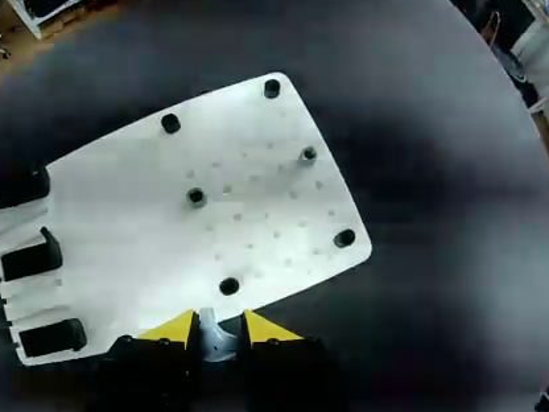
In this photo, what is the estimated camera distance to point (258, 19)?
23.6 cm

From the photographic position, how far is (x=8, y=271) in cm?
13.0

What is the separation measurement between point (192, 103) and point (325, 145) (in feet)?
0.346

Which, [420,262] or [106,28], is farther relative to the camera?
[106,28]

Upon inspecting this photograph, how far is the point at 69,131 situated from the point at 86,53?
10.1 centimetres

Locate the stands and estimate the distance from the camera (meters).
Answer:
(197,198), 0.174 meters

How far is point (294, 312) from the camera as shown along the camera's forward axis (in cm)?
17.7

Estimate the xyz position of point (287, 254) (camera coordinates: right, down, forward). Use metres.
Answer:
(0.008, 0.031, 0.180)

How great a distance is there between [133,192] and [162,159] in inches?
1.24

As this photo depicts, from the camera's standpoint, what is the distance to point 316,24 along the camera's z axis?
9.51 inches

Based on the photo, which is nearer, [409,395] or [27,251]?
[27,251]

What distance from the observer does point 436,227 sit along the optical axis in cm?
20.2

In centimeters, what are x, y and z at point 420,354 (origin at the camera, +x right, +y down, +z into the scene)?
(12.1, 11.4, 17.8)

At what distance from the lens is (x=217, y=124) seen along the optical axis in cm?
19.6

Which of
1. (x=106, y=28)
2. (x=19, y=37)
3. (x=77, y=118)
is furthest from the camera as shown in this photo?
(x=19, y=37)

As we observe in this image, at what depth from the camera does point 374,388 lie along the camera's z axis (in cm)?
16.9

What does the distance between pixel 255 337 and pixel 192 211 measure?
11.0cm

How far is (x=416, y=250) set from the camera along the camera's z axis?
19.6 centimetres
